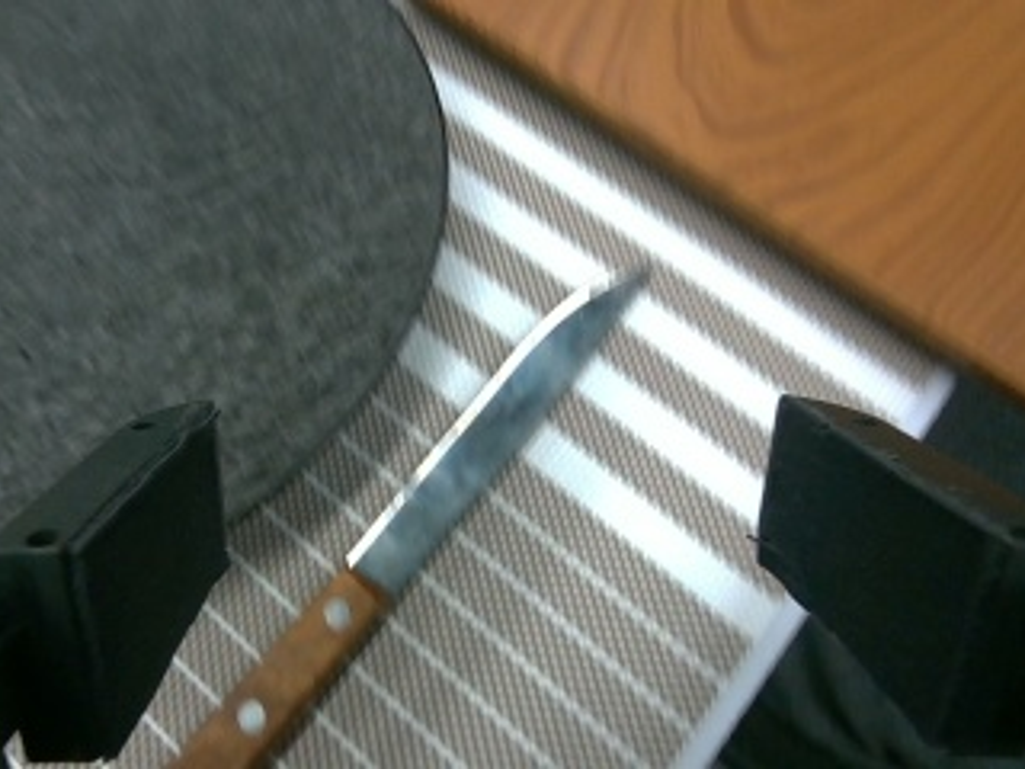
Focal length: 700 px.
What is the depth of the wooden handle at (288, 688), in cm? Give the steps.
True size ≈ 1.3 cm
Edge pixels: (260, 663), (308, 706)
Size in pixels = sqrt((308 - 260)^2 + (706 - 663)^2) = 64 px
Distance from the camera = focal length * true size / size in pixels = 700 * 1.3 / 64 = 14.2 cm
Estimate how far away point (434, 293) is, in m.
0.183
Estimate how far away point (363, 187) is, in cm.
18.2
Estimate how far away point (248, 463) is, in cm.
15.2
